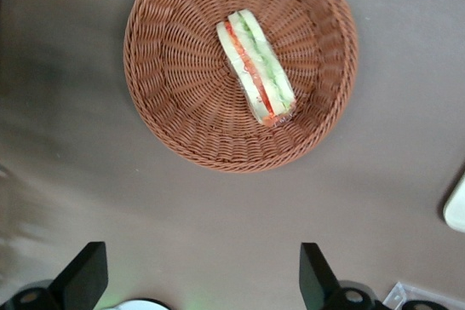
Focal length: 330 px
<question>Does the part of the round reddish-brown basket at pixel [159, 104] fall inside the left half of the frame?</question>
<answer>Yes</answer>
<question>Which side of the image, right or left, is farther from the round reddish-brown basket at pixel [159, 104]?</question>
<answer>Right</answer>
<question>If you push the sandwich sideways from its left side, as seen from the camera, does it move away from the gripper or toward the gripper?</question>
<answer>Away from the gripper</answer>
